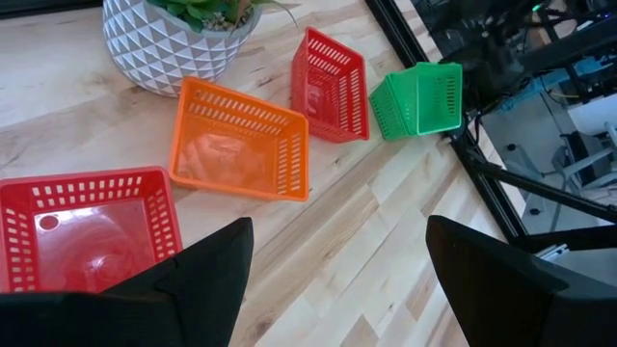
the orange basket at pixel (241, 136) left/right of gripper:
Left
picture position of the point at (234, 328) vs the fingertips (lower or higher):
Lower
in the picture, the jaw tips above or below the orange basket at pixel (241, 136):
Below
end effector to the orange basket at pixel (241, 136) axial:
29.9 cm
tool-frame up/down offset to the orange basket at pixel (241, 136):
3.3 cm down
